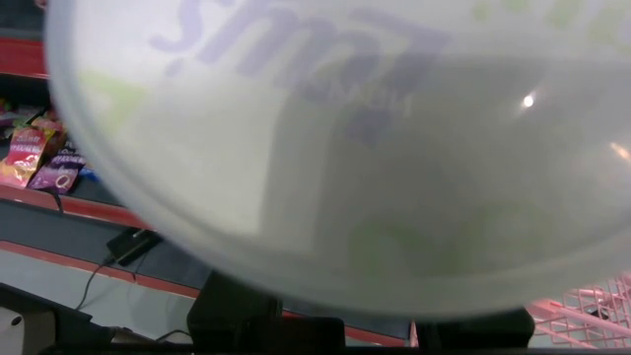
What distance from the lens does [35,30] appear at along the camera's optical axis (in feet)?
1.210

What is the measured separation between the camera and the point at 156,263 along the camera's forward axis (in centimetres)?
106.6

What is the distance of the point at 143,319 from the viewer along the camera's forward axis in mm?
1054

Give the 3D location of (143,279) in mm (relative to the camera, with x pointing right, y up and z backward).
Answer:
(-558, -337, -1059)

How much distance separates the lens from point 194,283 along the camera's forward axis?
3.335 ft

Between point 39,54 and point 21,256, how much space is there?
46.96 inches

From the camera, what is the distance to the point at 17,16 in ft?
1.287

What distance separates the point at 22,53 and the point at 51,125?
0.600 metres

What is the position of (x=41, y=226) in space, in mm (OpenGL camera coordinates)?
(-963, -174, -1142)

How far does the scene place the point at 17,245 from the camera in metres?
1.127

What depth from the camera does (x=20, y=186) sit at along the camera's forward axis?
30.50 inches

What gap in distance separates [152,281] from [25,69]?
2.776 feet

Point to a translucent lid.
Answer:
(335, 138)

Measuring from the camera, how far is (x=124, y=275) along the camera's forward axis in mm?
1068

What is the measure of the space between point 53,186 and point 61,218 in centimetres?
50.5
